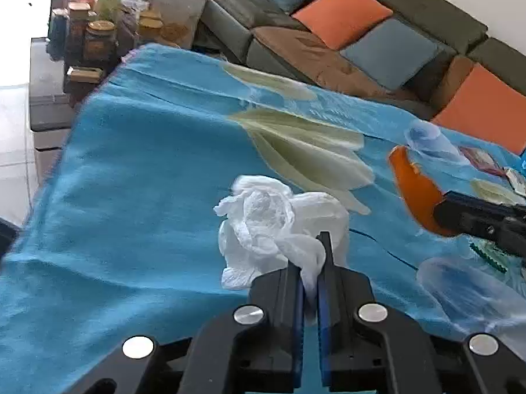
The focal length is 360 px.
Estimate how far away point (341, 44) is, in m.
1.581
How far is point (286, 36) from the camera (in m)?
1.496
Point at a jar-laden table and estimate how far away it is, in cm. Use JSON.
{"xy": [100, 29], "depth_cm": 73.2}
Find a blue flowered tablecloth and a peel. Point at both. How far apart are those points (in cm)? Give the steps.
Blue flowered tablecloth: at (141, 185), depth ~ 19.0 cm
Peel: at (413, 191), depth ~ 21.8 cm
Difference across the image ~ 16.3 cm
Depth difference = 21.8 - 19.0 = 2.8 cm
Straight-line distance = sqrt(difference across the image**2 + depth difference**2) = sqrt(16.3**2 + 2.8**2) = 16.5 cm
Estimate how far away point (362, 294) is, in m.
0.087
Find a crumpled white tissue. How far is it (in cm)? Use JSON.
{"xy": [268, 226], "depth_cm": 10.9}
